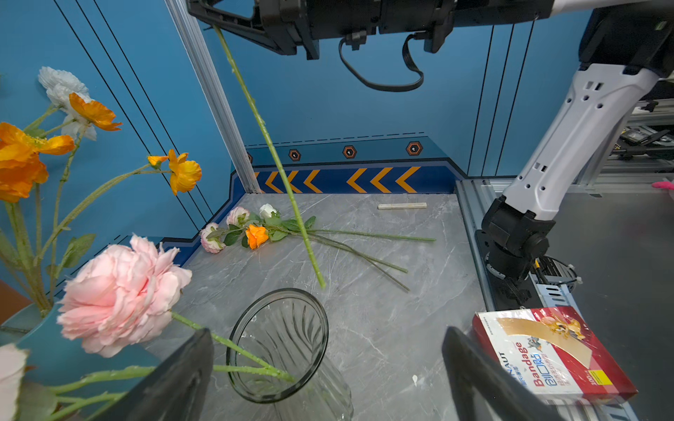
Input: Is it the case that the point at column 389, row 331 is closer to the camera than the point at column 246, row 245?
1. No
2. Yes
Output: 2
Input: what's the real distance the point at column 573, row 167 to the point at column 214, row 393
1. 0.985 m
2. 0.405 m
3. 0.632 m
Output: 3
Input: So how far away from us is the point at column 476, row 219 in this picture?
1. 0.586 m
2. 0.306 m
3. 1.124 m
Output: 1
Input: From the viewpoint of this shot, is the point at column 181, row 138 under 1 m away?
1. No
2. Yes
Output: 2
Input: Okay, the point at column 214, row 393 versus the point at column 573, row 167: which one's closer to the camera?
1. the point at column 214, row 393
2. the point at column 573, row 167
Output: 2
